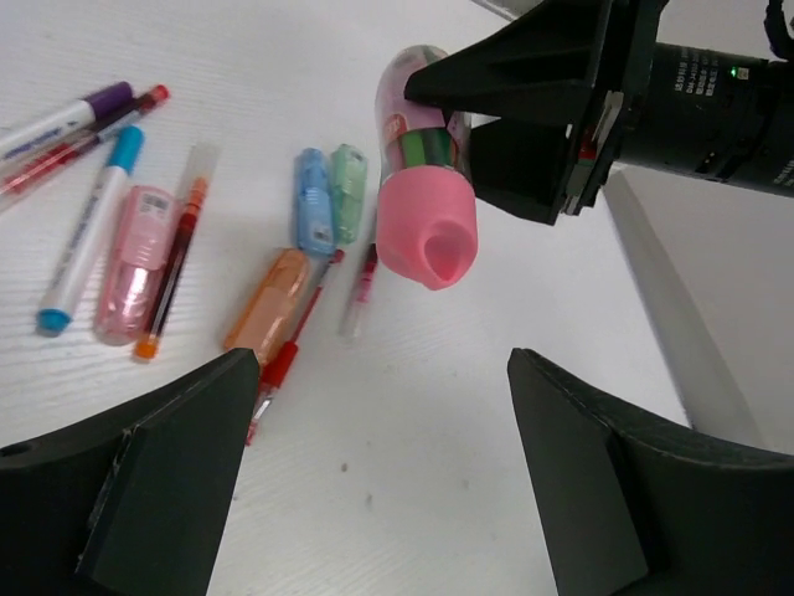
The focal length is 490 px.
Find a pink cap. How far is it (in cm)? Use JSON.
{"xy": [426, 241], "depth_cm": 18.4}
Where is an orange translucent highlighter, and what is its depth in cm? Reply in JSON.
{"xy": [261, 329], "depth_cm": 27.9}
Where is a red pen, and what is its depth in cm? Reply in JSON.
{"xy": [274, 373], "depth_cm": 28.0}
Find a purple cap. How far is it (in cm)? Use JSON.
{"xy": [114, 96], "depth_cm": 26.6}
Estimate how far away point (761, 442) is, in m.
0.699
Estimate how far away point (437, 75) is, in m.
0.213
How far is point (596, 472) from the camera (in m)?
0.084
